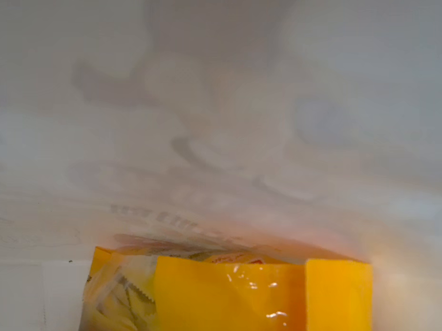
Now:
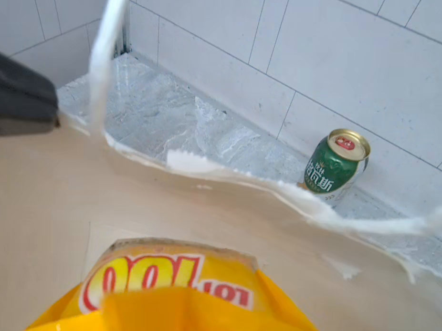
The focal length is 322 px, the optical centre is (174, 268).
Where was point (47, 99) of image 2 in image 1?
moved
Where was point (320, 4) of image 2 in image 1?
out of view
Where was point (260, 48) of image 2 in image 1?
out of view
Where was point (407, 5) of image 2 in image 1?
out of view
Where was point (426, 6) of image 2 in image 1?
out of view
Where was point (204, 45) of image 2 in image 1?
out of view
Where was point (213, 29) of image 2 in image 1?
out of view
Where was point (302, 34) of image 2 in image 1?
out of view
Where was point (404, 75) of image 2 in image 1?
out of view
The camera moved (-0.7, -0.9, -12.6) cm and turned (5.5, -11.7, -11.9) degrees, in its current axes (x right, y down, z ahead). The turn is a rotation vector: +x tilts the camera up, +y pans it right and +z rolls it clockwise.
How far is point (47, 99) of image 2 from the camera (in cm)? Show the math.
Same point in image 1: it moved, so can't triangulate
Depth ≈ 10.9 cm
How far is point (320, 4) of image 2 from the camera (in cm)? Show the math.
Same point in image 1: out of view, so can't triangulate
Depth ≈ 44.2 cm
